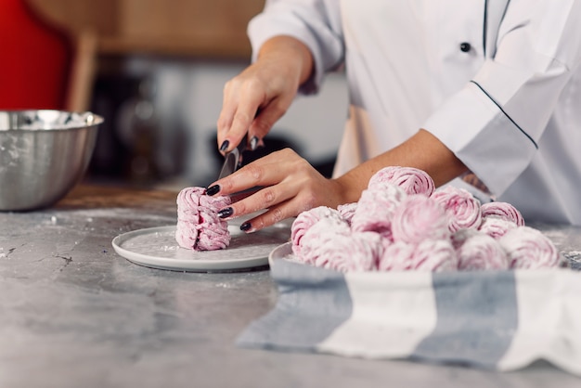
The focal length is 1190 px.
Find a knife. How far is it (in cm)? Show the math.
Pixel: (233, 160)
Edges: (221, 178), (245, 136)
Apparent size = sqrt((245 - 221)^2 + (178 - 136)^2) = 48 px
Physical size: about 6.8 cm
Distance = focal length * physical size / apparent size = 1190 * 6.8 / 48 = 168.6 cm
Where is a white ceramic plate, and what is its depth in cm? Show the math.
Pixel: (194, 260)
Edges: (116, 251), (287, 239)
Apparent size = sqrt((287 - 116)^2 + (251 - 239)^2) = 171 px
Physical size: about 21.6 cm
Distance = focal length * physical size / apparent size = 1190 * 21.6 / 171 = 150.3 cm
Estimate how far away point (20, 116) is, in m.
1.90
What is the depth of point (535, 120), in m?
1.70
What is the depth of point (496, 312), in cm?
124.1
